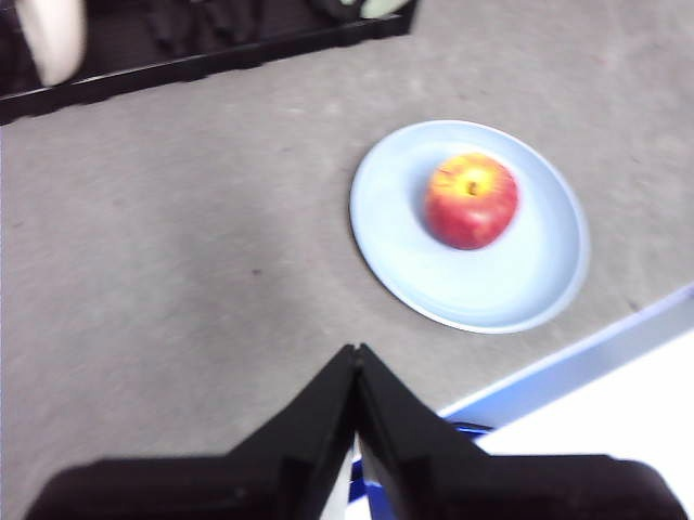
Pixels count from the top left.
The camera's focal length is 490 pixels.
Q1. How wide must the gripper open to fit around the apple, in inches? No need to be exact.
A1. approximately 3 inches

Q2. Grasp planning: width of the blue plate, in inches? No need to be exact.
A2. approximately 8 inches

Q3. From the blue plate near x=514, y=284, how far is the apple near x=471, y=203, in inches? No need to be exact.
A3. approximately 3 inches

